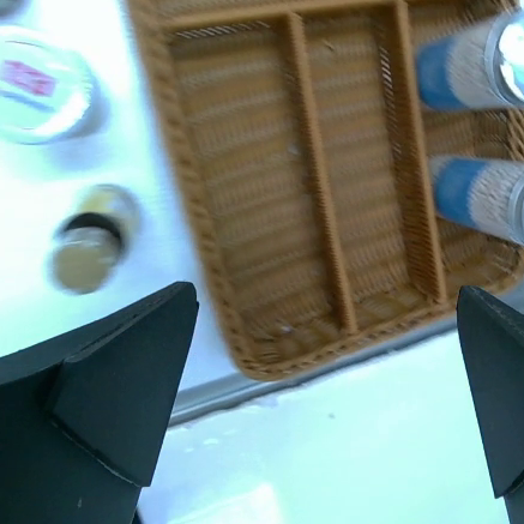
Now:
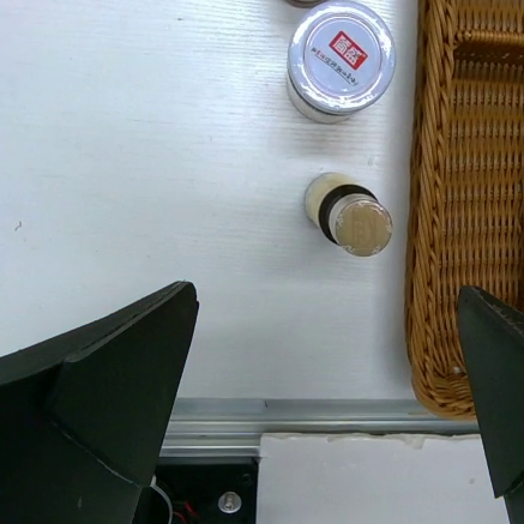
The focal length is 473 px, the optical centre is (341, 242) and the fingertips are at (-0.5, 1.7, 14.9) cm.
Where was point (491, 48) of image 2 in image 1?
[207, 28]
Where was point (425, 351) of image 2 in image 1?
[232, 332]
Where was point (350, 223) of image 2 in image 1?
[61, 266]
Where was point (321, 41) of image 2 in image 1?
out of view
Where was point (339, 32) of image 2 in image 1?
[4, 62]
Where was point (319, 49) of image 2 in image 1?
out of view
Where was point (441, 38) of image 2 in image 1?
[145, 34]
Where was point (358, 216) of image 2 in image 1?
[66, 259]
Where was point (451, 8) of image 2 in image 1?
out of view
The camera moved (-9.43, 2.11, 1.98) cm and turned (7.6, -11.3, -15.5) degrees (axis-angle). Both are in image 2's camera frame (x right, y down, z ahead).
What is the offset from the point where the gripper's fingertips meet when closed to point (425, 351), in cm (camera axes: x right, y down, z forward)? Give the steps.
Same point in image 1: (232, 332)
Lens distortion: small
Without the rotation = (232, 332) rotated by (-7.6, 11.3, 15.5) degrees = (296, 374)
Shift in x = 296 − 425 = -129 px
Pixels from centre = 296 − 341 = -45 px
Depth = (focal length × move right − pixels from centre × move ahead) ÷ shift = (473 × (-9.43) − (-45) × 1.98) ÷ (-129) = (-4460.39 − (-89.1)) ÷ (-129) = -4371.29 ÷ (-129) = 33.9 cm
Right of the camera = (x − centre x) × depth ÷ focal length = (425 − 341) × 33.9 ÷ 473 = 6.0 cm
Down from the camera = (y − centre y) × depth ÷ focal length = (351 − 242) × 33.9 ÷ 473 = 7.8 cm
Offset = (right, down, depth) − fingertips = (6.0, 7.8, 33.9) − (-0.5, 1.7, 14.9) = (6.5, 6.1, 19.0) cm
Would closing now pinch that exact spot? no
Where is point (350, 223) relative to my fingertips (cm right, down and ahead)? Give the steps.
Same point in image 1: (61, 266)
Lens distortion: small
Without the rotation = (61, 266) rotated by (-7.6, 11.3, 15.5) degrees = (169, 266)
Shift in x = 169 − 350 = -181 px
Pixels from centre = 169 − 341 = -172 px
Depth = (focal length × move right − pixels from centre × move ahead) ÷ shift = (473 × (-9.43) − (-172) × 1.98) ÷ (-181) = (-4460.39 − (-340.56)) ÷ (-181) = -4119.83 ÷ (-181) = 22.8 cm
Right of the camera = (x − centre x) × depth ÷ focal length = (350 − 341) × 22.8 ÷ 473 = 0.4 cm
Down from the camera = (y − centre y) × depth ÷ focal length = (223 − 242) × 22.8 ÷ 473 = -0.9 cm
Offset = (right, down, depth) − fingertips = (0.4, -0.9, 22.8) − (-0.5, 1.7, 14.9) = (0.9, -2.6, 7.9) cm
Would closing now pinch that exact spot? no
